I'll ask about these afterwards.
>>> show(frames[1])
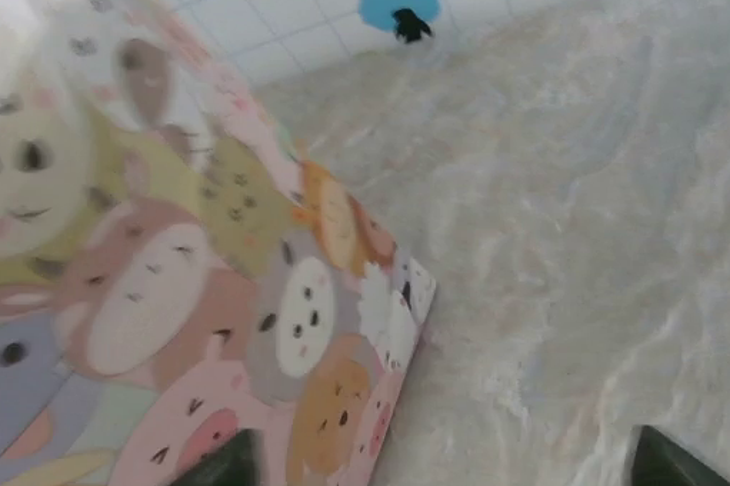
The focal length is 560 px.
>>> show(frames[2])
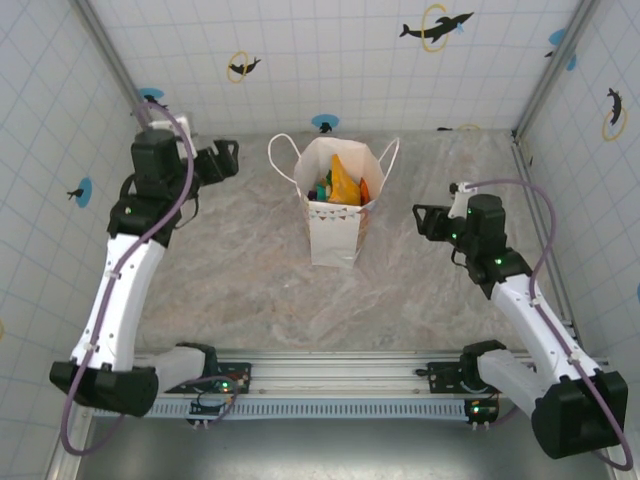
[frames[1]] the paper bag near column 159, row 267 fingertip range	0.112 meters.
